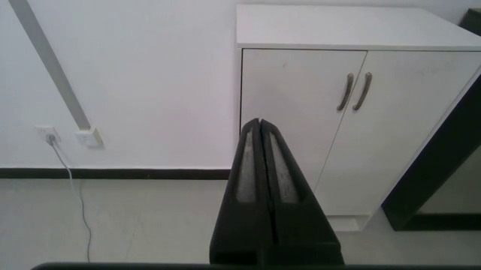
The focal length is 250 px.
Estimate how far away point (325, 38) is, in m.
0.468
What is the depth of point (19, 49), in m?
0.728
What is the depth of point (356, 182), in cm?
75.6
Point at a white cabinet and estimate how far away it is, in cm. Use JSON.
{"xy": [301, 120], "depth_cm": 57.2}
